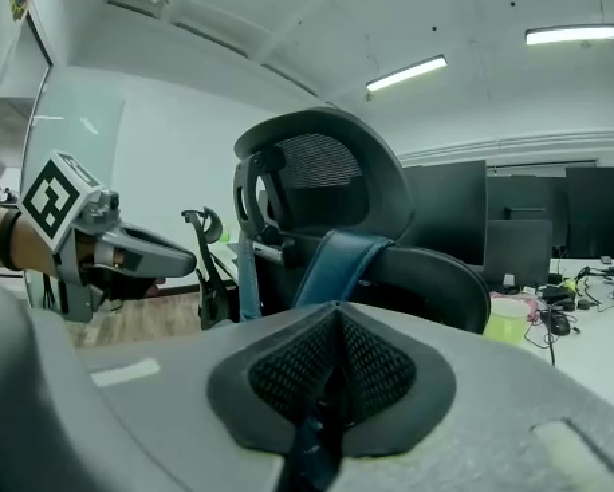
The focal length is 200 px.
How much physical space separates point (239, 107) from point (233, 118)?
0.583ft

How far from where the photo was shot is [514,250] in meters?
0.49

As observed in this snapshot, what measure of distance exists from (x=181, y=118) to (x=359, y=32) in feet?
7.89

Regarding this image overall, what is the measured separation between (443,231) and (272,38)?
9.589 feet

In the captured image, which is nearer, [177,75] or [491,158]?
[177,75]

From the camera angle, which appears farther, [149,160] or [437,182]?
[149,160]

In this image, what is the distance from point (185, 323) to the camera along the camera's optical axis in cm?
176.0

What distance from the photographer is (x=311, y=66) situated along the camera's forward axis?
7.726ft

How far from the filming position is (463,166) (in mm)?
446

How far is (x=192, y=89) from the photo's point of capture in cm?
182.5

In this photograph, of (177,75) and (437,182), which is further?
(177,75)

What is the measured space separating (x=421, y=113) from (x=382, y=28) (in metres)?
1.59

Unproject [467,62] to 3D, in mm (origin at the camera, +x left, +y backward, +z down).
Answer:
(-2122, -1497, -2408)

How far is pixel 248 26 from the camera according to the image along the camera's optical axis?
1.63 m

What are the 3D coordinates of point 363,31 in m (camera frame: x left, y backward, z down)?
(-0.613, -1.557, -2.581)

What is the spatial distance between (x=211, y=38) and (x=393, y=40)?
7.982ft

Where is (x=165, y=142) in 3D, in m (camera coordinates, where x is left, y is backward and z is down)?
(1.585, -1.840, -1.037)

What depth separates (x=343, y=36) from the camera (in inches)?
66.98

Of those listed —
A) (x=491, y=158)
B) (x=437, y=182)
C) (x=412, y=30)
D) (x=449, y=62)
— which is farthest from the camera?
(x=491, y=158)

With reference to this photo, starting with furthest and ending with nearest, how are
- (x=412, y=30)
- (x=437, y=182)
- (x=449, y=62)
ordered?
(x=449, y=62) → (x=412, y=30) → (x=437, y=182)

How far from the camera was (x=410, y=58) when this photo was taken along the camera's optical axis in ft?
5.91

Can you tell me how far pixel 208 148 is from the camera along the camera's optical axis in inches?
84.09

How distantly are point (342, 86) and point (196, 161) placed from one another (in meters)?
2.55
